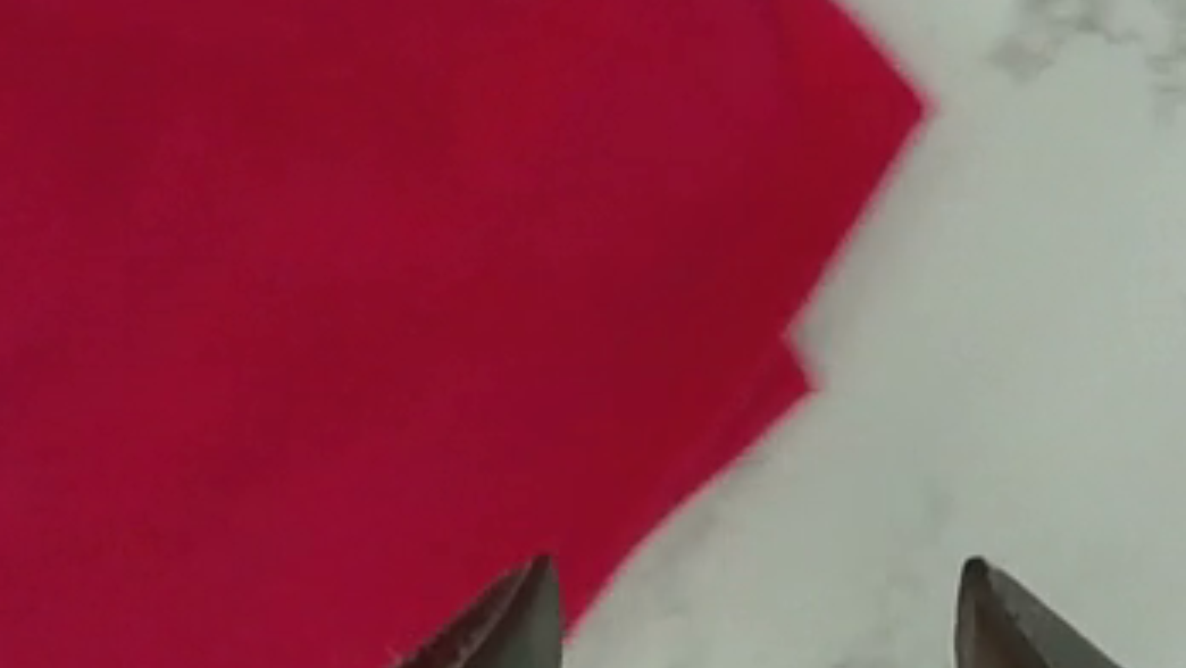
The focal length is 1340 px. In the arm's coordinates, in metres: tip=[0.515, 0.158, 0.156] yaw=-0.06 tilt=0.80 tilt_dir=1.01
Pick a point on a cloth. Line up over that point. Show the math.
Cloth: at (274, 189)
Going straight down, the gripper lands at: (465, 424)
Offset right in the image ~ -0.033 m
Offset up in the image ~ 0.046 m
Image right, in the arm's axes = (cos(yaw), sin(yaw)) = (cos(-0.06), sin(-0.06)) = (0.998, -0.060)
Image up, in the arm's axes = (-sin(yaw), cos(yaw)) = (0.060, 0.998)
Move = offset right * image right + offset up * image up = -0.033 * (0.998, -0.060) + 0.046 * (0.060, 0.998) = (-0.030, 0.048) m
Goal = tip + move = (0.515, 0.158) + (-0.030, 0.048) = (0.485, 0.206) m
Length of the move = sqrt((-0.030)**2 + 0.048**2) = 0.057 m
Lined up before the move (within 0.02 m)? 0.057 >= 0.02, so no
